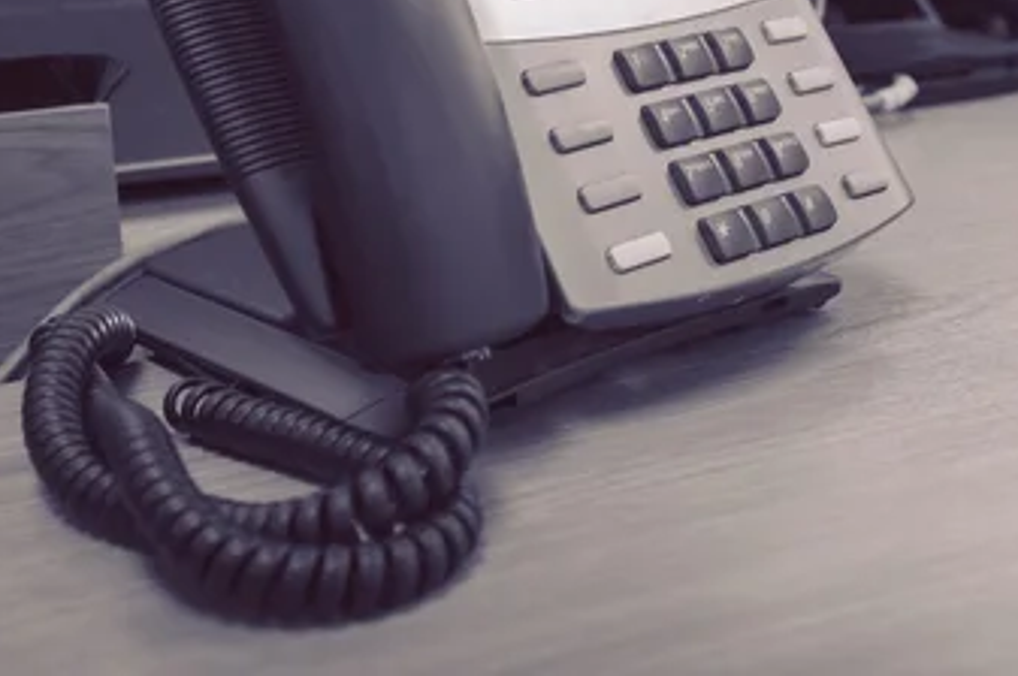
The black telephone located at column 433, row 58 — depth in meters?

0.582 meters

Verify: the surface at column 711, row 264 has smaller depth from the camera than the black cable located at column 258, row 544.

no

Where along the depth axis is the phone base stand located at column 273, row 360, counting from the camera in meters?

0.606 meters

